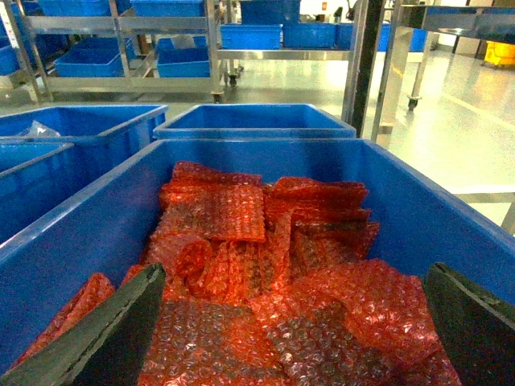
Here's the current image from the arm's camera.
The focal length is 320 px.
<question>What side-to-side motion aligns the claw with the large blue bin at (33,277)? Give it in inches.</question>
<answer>6.6 to the left</answer>
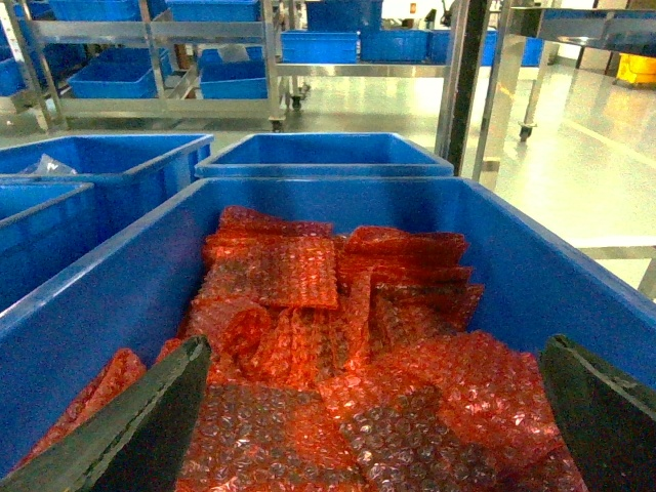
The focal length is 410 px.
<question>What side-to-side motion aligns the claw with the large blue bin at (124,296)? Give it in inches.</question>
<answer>6.6 to the left</answer>
